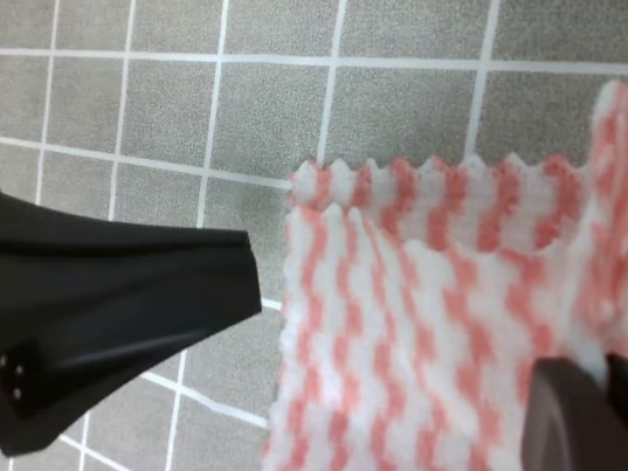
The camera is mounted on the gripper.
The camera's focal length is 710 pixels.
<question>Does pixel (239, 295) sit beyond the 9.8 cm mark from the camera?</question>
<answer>Yes</answer>
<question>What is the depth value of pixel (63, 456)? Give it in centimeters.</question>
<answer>29.4</answer>
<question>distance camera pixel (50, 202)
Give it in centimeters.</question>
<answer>30.2</answer>
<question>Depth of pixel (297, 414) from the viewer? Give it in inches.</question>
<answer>8.6</answer>
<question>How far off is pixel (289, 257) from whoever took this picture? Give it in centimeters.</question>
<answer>22.5</answer>
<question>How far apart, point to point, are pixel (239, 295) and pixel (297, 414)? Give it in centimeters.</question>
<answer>6.4</answer>
